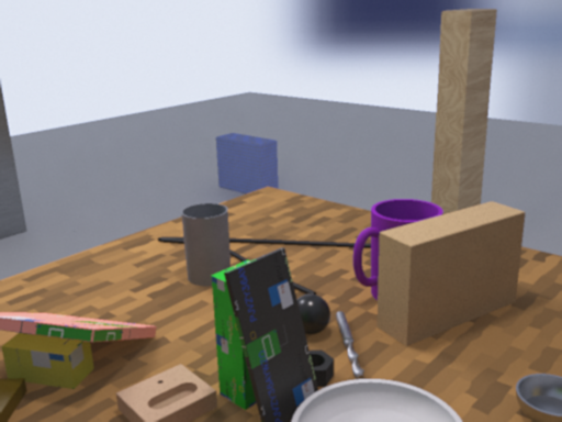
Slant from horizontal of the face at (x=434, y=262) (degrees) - 90°
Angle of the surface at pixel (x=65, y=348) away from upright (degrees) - 89°
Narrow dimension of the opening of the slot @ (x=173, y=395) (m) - 0.018 metres
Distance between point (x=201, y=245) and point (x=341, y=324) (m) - 0.194 metres
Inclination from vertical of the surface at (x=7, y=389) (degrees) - 89°
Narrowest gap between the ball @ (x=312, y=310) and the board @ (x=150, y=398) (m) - 0.120 metres
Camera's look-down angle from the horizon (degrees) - 19°
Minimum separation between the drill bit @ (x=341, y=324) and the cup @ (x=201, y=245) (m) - 0.157 metres
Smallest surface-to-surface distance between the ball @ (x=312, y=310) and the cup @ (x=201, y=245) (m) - 0.133 metres
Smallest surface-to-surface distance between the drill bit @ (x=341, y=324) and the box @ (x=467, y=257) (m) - 0.029 metres
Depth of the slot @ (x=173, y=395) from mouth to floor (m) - 0.008 metres
